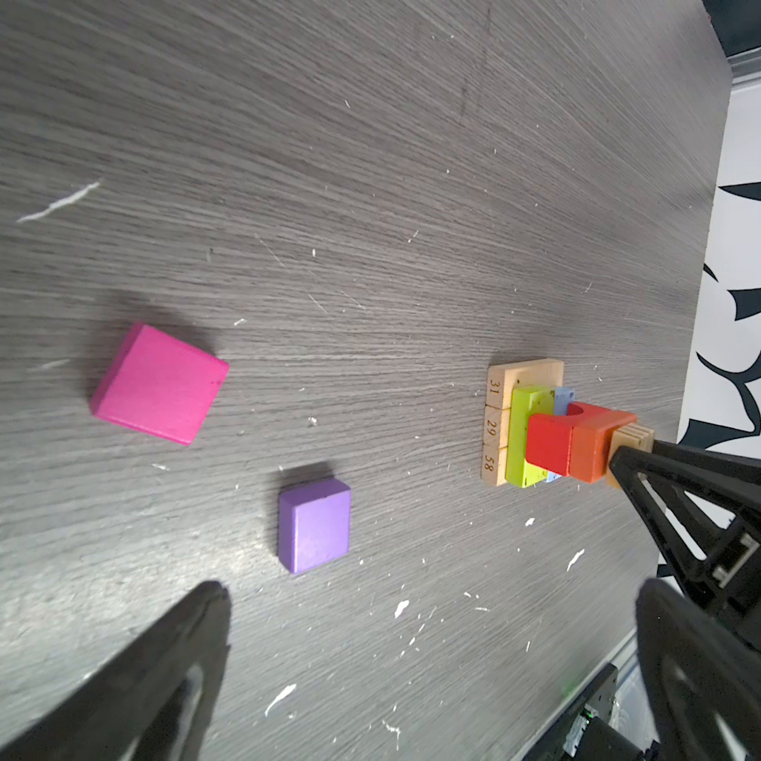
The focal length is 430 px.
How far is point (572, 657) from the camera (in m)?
0.45
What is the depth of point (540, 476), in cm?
29.2
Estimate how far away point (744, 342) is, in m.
0.61
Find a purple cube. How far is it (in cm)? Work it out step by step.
Position in the image: (314, 527)
Endpoints: (277, 525), (350, 525)
Apparent span = 350 - 277 = 73 px
True span ≈ 3.2 cm
Depth = focal length · true span / apparent span = 430 · 3.2 / 73 = 18.8 cm
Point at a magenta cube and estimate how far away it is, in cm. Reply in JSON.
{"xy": [159, 385], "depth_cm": 13.7}
